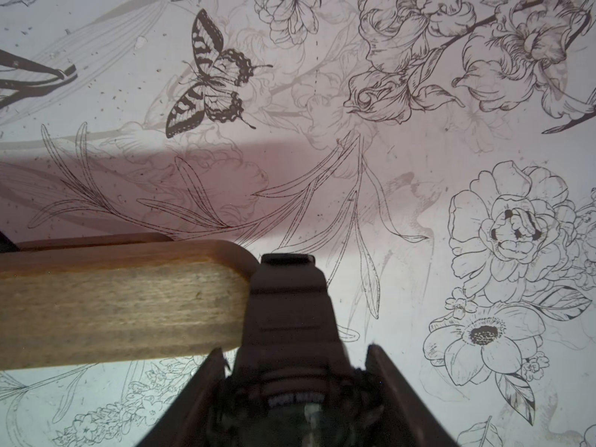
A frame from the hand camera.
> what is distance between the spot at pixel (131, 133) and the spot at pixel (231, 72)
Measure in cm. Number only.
8.7
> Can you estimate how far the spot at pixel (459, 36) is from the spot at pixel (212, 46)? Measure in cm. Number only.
19.1
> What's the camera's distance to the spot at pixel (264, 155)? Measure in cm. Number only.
19.2
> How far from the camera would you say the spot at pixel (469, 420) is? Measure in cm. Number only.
20.8
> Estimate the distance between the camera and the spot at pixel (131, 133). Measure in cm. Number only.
18.7
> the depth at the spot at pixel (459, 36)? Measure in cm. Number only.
19.5
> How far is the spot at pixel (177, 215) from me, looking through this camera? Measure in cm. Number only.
19.1
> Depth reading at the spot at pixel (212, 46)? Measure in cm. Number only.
18.7
